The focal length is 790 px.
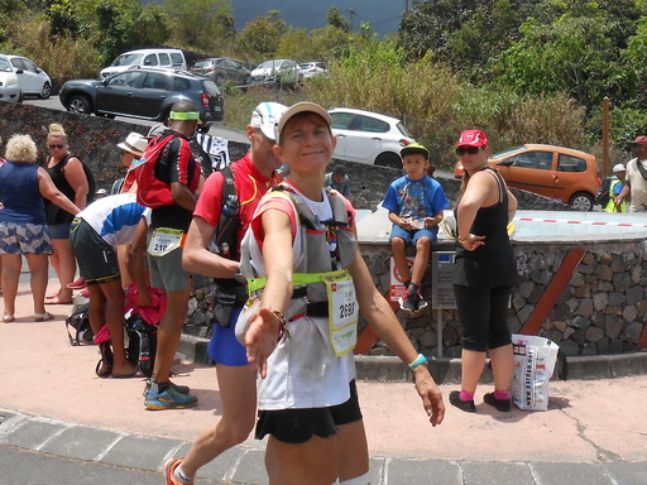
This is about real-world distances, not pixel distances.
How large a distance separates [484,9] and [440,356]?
124 ft

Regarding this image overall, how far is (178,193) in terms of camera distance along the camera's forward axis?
5.09 meters

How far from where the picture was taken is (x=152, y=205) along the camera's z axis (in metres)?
5.27

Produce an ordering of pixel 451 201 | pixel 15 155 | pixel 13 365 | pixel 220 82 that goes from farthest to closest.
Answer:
pixel 220 82 → pixel 451 201 → pixel 15 155 → pixel 13 365

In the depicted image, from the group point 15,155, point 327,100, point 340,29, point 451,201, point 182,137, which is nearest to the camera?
point 182,137

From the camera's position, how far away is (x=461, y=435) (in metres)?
4.90

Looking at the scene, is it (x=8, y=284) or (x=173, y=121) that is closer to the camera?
(x=173, y=121)

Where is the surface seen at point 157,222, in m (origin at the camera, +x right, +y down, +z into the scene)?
(-1.11, -0.13, 5.31)

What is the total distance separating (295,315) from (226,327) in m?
0.93

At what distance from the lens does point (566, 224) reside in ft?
31.7

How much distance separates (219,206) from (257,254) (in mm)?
944

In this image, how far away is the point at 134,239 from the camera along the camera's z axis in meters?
5.66

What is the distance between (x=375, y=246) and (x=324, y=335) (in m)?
3.24

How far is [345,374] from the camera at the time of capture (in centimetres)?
293

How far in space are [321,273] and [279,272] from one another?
35cm

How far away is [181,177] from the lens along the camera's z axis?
5.12 metres

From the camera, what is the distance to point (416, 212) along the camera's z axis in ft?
22.1

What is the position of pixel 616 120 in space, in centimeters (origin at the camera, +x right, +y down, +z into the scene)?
(1136, -474, 3094)

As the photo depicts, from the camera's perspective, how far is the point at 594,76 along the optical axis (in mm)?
32315

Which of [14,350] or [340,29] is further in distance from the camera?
[340,29]

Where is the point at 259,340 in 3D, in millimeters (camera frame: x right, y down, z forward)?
(-193, 296, 2404)

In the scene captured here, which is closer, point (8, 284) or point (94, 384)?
point (94, 384)

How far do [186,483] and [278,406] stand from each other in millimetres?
1203
